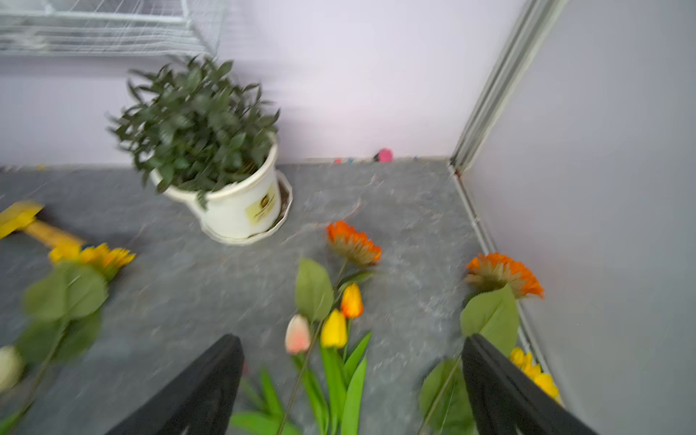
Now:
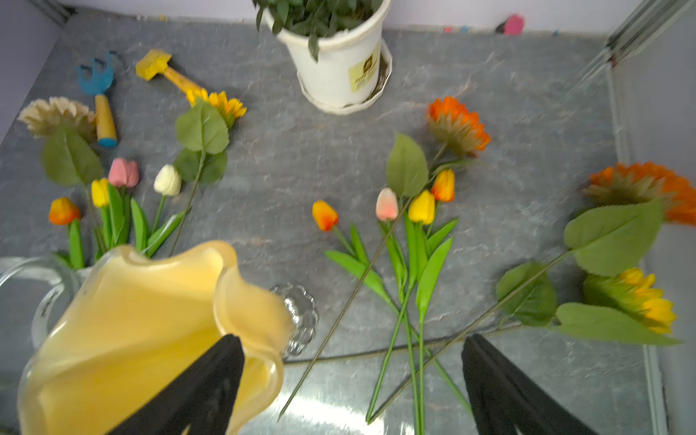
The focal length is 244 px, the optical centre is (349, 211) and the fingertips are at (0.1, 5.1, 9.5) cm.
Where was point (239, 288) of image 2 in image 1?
out of view
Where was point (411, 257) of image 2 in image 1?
[331, 391]
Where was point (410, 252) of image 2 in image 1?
[329, 384]
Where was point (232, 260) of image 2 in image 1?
out of view
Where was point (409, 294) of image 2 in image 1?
out of view
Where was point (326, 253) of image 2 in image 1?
[229, 419]
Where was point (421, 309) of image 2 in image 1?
out of view
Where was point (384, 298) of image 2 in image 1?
out of view
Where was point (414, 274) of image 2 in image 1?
[336, 413]
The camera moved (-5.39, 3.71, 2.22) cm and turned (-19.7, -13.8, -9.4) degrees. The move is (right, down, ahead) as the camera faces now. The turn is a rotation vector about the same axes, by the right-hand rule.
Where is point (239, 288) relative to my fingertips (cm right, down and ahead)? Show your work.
In image 1: out of view, so can't triangulate
Depth ≈ 14.8 cm
Right of the camera ≈ -6.7 cm
Down from the camera ≈ 4.4 cm
Offset = (right, down, depth) - fingertips = (-6.7, 4.4, 14.8) - (0.1, 5.1, 9.5) = (-6.8, -0.7, 5.3) cm
Between the fingers? no
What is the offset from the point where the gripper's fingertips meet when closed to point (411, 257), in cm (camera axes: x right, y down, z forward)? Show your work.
In image 1: (331, 391)
Lens distortion: small
Without the rotation = (331, 391) rotated by (19.7, 13.8, 9.4) degrees = (370, 284)
Disparity in x = 370 - 411 = -41 px
Pixels from centre = 370 - 349 = 21 px
Depth = (focal length · move right - pixels from centre · move ahead) / disparity = (244 · (-5.39) - 21 · 2.22) / (-41) = (-1315.16 - 46.62) / (-41) = -1361.78 / (-41) = 33.2 cm
Right of the camera ≈ 8.4 cm
Down from the camera ≈ 5.9 cm
Offset = (right, down, depth) - fingertips = (8.4, 5.9, 33.2) - (0.1, 5.1, 9.5) = (8.3, 0.8, 23.7) cm
Between the fingers? no
